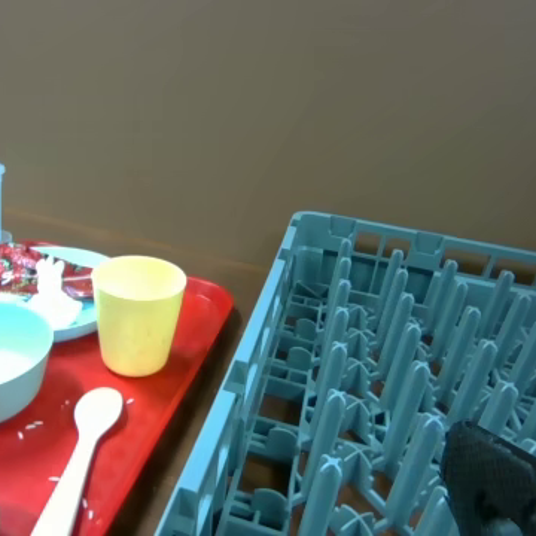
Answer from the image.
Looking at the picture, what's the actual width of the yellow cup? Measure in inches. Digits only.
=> 2.5
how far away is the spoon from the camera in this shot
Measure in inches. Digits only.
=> 14.0
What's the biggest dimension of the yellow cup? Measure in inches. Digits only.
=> 3.9
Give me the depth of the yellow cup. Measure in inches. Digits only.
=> 16.3
